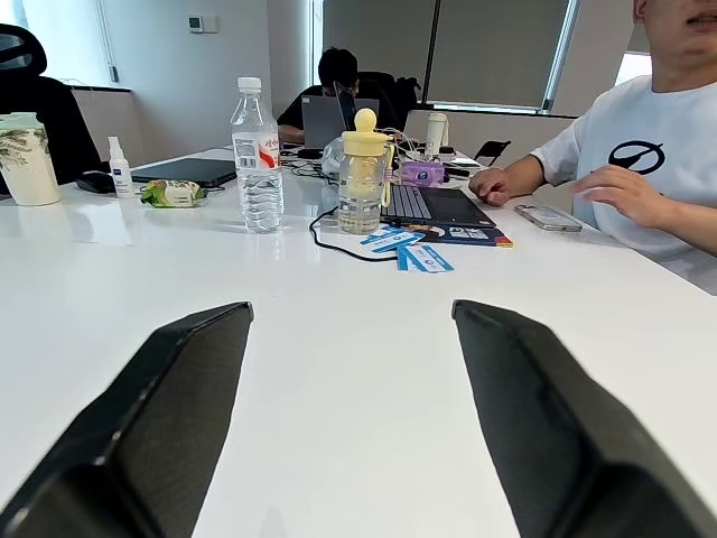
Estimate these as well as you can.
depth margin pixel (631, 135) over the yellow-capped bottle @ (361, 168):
13.3 centimetres
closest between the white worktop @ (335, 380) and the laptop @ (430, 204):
the white worktop
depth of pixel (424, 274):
47.9 centimetres
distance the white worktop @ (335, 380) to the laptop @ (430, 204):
63.1 centimetres
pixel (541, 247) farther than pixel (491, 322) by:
53.4 centimetres
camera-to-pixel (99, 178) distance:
73.7 centimetres
